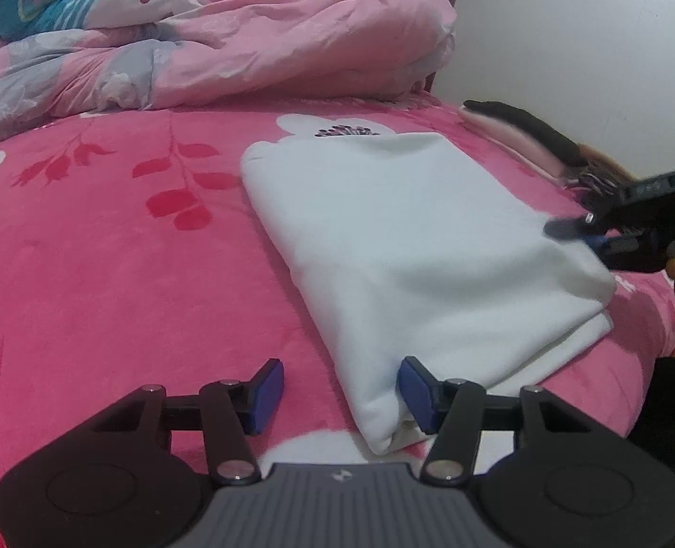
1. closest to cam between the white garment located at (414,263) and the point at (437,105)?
The white garment located at (414,263).
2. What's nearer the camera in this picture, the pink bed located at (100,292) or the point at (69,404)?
The point at (69,404).
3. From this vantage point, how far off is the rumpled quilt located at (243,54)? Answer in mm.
474 mm.
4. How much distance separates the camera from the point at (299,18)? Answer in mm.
522 mm.
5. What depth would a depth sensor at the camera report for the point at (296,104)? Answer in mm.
586 mm.
